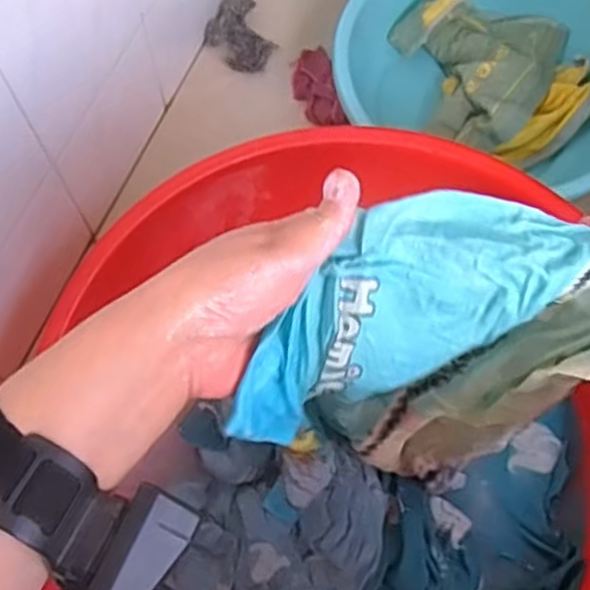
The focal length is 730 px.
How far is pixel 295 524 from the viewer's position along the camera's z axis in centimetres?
70.8

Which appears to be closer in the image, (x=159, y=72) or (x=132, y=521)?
(x=132, y=521)

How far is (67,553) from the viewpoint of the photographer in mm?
289

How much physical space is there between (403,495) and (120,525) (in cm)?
47.0

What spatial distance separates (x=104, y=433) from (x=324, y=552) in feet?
1.490

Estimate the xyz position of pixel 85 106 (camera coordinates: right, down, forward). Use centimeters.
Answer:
(-21.4, -19.2, 71.6)

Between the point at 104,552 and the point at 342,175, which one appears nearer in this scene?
the point at 104,552

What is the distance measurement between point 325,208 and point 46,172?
44.5 centimetres

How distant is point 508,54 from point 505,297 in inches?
24.43

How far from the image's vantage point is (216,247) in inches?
13.16

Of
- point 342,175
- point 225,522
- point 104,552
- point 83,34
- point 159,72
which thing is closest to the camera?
point 104,552

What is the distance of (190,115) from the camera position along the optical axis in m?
0.920

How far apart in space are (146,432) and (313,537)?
1.401ft

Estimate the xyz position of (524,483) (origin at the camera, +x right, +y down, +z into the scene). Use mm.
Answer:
(228, 187, 759)

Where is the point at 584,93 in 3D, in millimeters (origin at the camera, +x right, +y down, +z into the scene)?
(348, -244, 880)

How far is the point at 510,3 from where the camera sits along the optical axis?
0.887 meters

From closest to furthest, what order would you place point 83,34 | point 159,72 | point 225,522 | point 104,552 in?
point 104,552 → point 83,34 → point 225,522 → point 159,72

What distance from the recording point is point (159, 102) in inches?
35.01

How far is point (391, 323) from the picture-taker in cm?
36.3

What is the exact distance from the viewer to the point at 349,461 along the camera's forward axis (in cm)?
74.3

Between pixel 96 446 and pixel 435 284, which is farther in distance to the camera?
pixel 435 284

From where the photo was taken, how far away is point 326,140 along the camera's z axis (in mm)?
708

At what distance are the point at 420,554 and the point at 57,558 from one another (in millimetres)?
481
